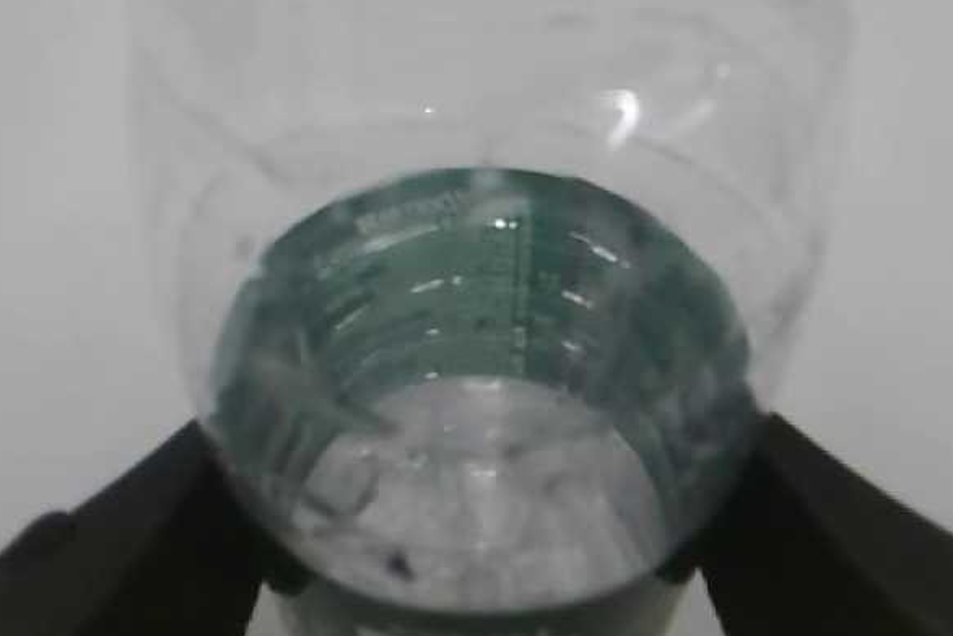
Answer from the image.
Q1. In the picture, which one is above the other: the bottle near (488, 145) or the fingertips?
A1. The bottle near (488, 145) appears above the fingertips in the picture.

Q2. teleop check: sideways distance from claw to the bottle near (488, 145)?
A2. Just about 6 mm right.

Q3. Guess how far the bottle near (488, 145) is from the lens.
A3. 252 mm from the camera.

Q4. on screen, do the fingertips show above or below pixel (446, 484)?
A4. The fingertips appear above pixel (446, 484) in the photo.

